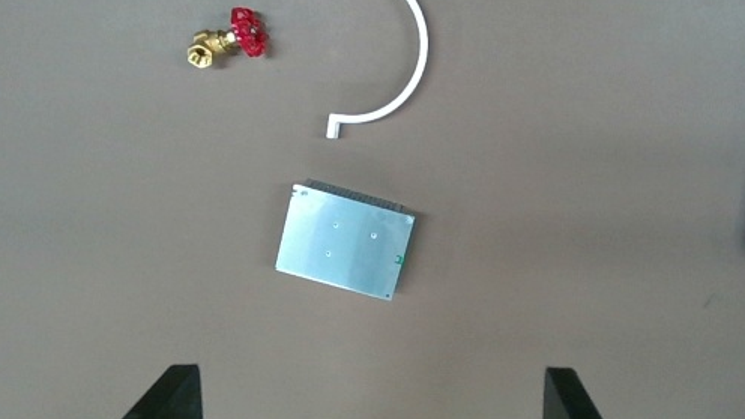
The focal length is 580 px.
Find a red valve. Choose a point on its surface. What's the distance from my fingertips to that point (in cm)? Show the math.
Where the fingertips would meet: at (372, 399), depth ~ 16.4 cm
Red valve: at (245, 23), depth ~ 57.0 cm
Ahead = object depth - fingertip depth = 57.0 - 16.4 = 40.6 cm
Right of the fingertips ~ -15.0 cm
Down from the fingertips ~ -21.5 cm
Distance = sqrt(ahead**2 + right**2 + down**2) = sqrt(40.6**2 + (-15.0)**2 + (-21.5)**2) = 48.3 cm
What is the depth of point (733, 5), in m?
0.586
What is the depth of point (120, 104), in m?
0.632
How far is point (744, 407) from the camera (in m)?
0.674
